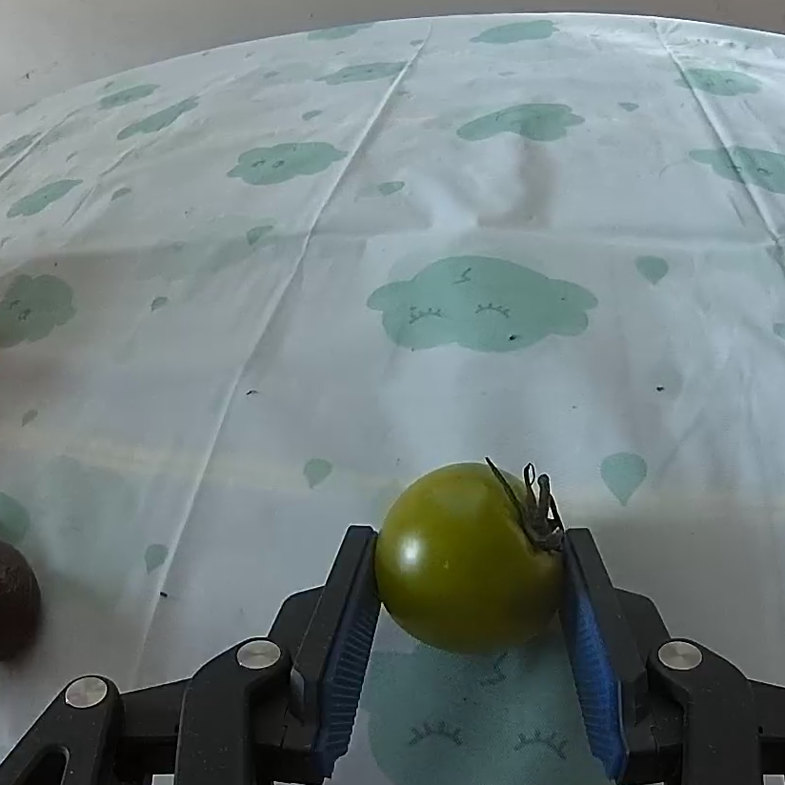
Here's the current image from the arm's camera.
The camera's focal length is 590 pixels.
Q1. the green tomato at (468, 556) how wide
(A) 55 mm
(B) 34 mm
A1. (B) 34 mm

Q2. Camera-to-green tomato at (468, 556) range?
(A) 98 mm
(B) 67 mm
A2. (A) 98 mm

